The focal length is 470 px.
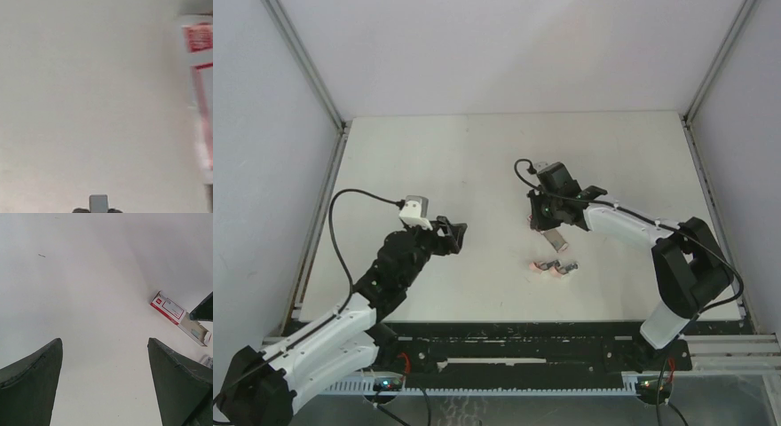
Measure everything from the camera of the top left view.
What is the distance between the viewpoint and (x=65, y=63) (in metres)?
0.21

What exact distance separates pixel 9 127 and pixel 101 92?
0.05 meters

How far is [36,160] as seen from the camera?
0.22 meters

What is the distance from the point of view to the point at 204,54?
0.601 ft

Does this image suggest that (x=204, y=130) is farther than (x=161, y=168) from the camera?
No

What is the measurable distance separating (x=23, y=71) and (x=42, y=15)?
0.03 m

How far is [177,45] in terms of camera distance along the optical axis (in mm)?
199

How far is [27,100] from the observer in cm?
22.0

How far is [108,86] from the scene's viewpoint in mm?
210

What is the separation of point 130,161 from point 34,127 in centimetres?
4.8

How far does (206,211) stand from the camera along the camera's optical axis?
206 millimetres

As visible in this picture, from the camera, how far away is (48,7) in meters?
0.21

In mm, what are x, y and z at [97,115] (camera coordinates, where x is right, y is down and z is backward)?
(-4, 5, -213)

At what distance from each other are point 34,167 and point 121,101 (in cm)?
5.3

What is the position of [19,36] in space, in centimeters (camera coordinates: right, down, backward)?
(-3.9, -3.1, -21.7)

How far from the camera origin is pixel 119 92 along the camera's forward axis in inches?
8.21

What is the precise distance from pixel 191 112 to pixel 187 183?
0.118ft

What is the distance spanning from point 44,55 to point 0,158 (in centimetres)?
5.5

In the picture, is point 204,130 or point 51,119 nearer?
point 204,130

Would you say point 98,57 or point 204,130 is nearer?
point 204,130

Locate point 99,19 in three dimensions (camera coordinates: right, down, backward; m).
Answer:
(-0.003, -0.036, -0.206)
